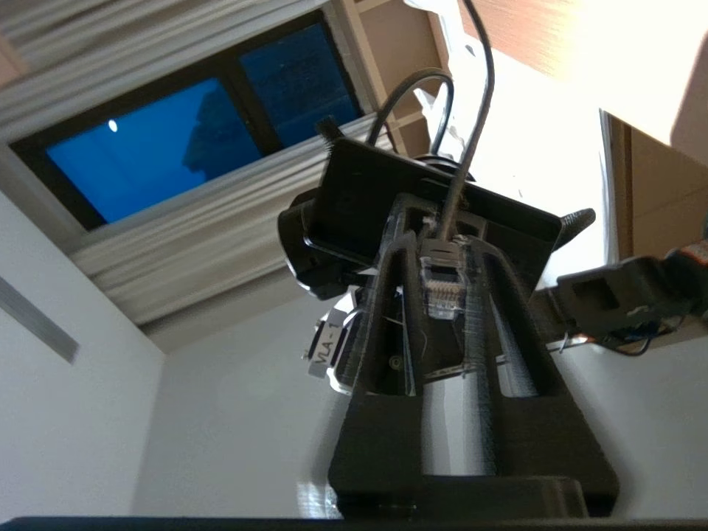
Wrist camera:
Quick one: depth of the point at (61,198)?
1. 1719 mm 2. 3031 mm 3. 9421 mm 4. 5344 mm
2.
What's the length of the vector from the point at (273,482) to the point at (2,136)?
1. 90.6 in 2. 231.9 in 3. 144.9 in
1.
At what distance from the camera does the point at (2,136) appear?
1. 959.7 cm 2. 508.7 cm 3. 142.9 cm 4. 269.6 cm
4.
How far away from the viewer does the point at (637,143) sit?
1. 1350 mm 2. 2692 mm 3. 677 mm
1.
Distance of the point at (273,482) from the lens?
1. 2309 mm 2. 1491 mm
1.
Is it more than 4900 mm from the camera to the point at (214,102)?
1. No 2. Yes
1.
